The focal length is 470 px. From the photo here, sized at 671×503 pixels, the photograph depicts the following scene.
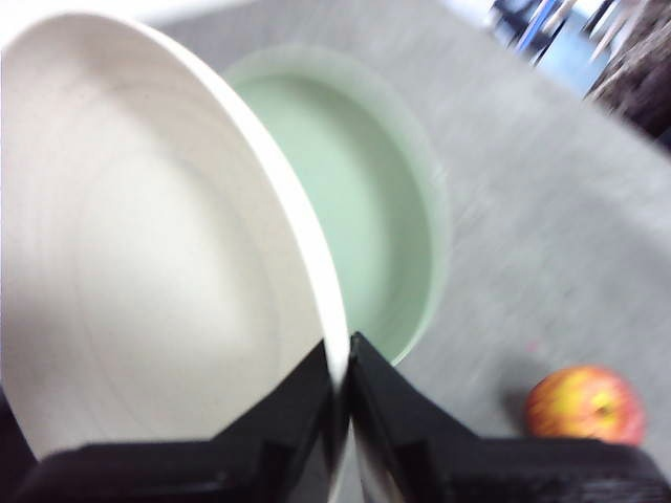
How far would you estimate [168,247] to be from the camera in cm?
17.4

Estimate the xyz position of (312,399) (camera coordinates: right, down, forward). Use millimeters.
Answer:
(-6, 29, 93)

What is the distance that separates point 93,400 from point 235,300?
0.288 ft

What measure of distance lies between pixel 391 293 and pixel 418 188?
0.069m

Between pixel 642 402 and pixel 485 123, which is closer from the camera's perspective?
pixel 642 402

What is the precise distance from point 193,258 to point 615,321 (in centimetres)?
44.9

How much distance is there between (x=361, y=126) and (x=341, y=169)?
3.3cm

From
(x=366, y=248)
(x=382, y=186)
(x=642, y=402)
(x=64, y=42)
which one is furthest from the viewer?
(x=642, y=402)

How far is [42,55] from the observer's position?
157 millimetres

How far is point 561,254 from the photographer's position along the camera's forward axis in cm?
50.8

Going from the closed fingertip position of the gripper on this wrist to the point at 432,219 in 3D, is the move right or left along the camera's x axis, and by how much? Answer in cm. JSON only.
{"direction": "right", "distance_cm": 4.6}

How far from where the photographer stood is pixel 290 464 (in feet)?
0.235

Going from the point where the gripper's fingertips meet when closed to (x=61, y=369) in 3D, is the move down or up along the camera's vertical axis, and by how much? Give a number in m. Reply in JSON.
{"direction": "down", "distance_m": 0.023}

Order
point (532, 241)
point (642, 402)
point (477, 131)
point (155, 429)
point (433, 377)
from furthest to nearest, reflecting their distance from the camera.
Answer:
point (477, 131)
point (532, 241)
point (642, 402)
point (433, 377)
point (155, 429)

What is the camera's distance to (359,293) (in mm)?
300

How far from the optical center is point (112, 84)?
0.158 meters

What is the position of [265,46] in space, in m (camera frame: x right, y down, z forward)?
(-0.093, -0.247, 0.574)

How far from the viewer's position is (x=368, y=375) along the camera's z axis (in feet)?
0.335

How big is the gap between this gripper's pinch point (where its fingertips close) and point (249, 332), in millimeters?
47

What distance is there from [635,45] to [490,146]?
43.31 inches

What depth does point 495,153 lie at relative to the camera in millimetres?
578

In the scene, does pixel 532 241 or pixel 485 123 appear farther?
pixel 485 123

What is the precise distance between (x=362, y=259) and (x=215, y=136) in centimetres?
16.2

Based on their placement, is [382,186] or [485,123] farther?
[485,123]

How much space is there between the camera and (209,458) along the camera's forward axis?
55 millimetres

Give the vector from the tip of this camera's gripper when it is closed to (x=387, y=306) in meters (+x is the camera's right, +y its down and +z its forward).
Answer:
(0.026, 0.006, 0.152)

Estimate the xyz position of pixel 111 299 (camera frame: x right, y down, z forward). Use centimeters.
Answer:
(-9.2, 1.9, 19.1)
